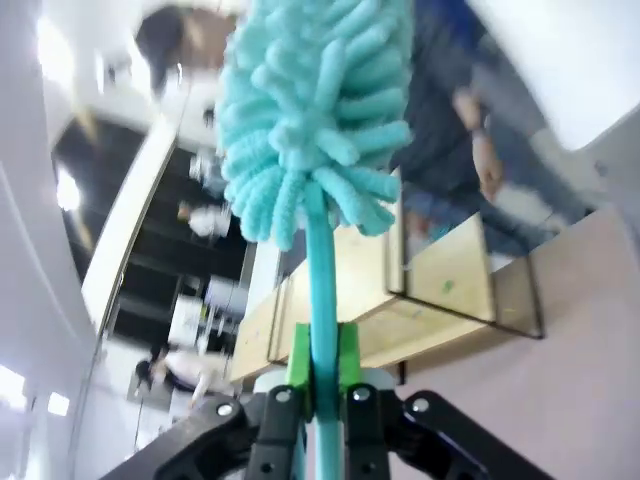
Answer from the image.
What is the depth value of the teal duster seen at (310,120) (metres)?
around 0.110 metres
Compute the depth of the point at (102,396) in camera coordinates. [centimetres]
around 479.6 centimetres
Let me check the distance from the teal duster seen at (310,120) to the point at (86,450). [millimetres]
around 6482 millimetres
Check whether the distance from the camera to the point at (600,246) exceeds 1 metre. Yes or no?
no
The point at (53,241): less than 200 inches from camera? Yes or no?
yes
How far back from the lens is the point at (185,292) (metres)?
around 5.784 metres
